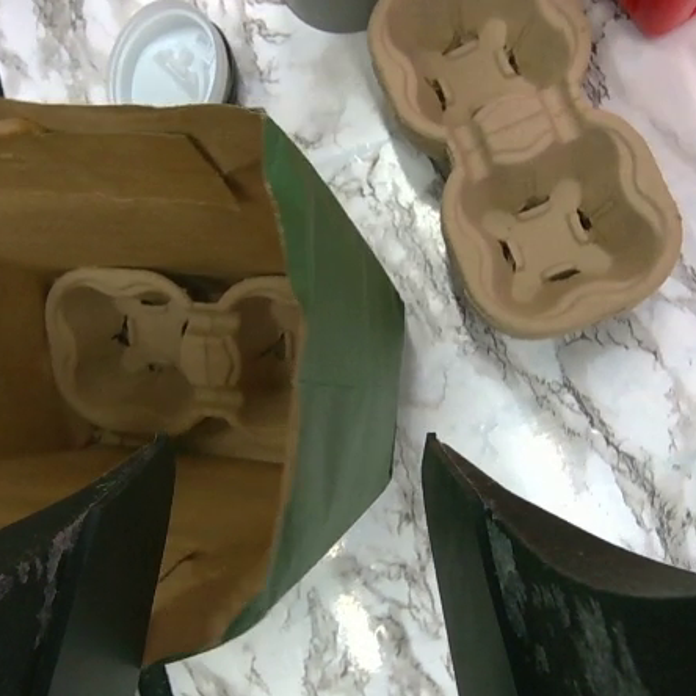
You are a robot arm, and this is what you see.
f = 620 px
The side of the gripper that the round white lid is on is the left.
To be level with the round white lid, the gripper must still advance 13.9 inches.
